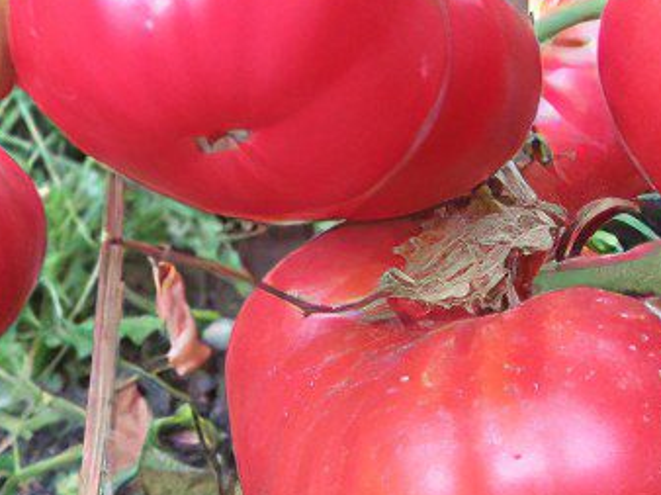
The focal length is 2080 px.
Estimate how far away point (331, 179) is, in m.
0.475
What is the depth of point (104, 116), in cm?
46.3
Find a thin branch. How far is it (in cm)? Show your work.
Position in the image: (241, 276)
Endpoints: (110, 239), (382, 298)
Size in the image = sqrt((382 - 110)**2 + (298 - 239)**2) = 278 px
Actual size ~ 6.7 cm
Depth = focal length * actual size / size in the image = 2080 * 6.7 / 278 = 50.1 cm
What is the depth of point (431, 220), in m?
0.557
